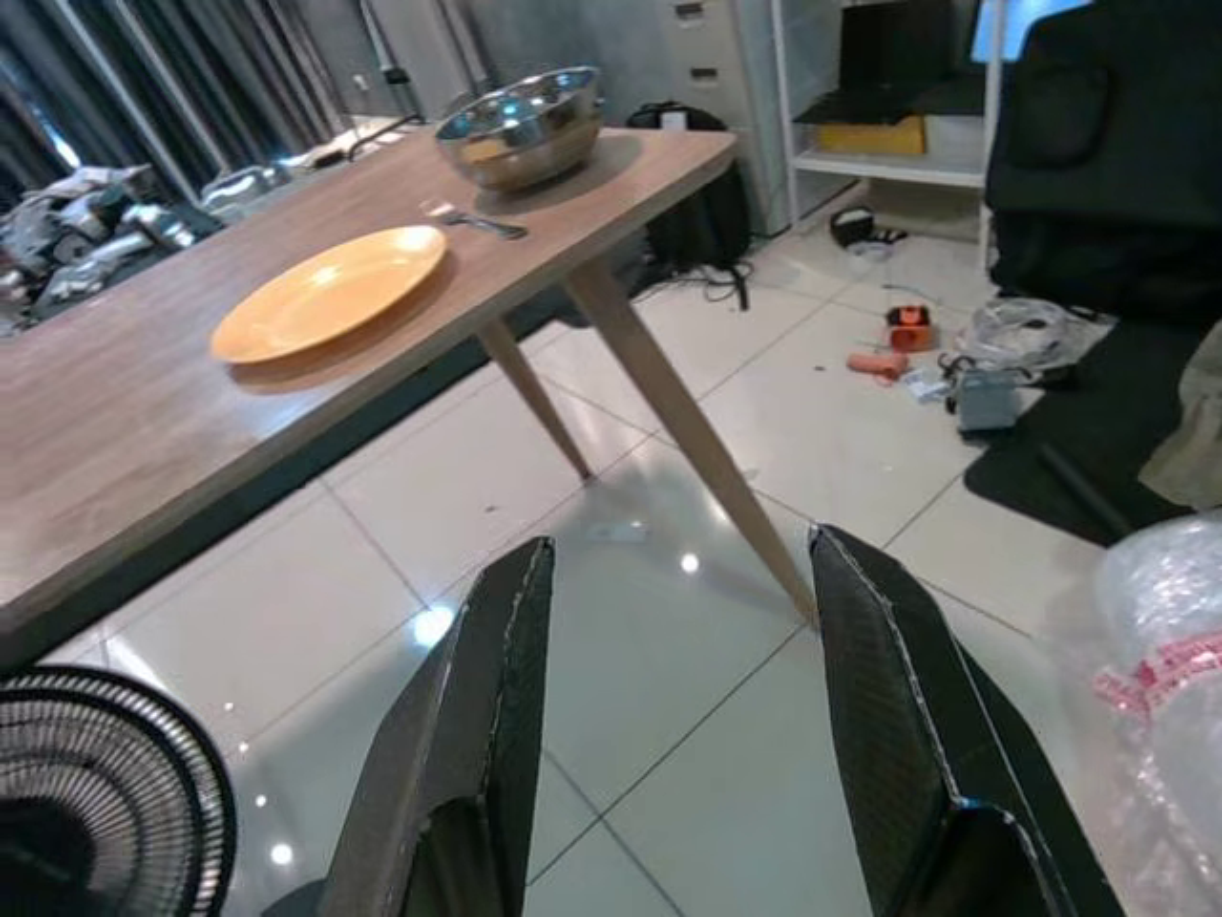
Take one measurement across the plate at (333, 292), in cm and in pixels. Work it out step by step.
Physical span ≈ 20.5 cm
Endpoints: (212, 353), (444, 237)
Apparent span = √((444 − 212)² + (353 − 237)²) = 259 px
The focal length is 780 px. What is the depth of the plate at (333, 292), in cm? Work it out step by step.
Depth = focal length × physical span / apparent span = 780 × 20.5 / 259 = 61.7 cm
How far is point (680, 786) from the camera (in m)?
0.951
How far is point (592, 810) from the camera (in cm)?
96.1
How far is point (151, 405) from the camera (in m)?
0.600
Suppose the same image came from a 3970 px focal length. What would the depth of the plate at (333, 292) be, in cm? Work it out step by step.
Depth = focal length × physical span / apparent span = 3970 × 20.5 / 259 = 314.2 cm
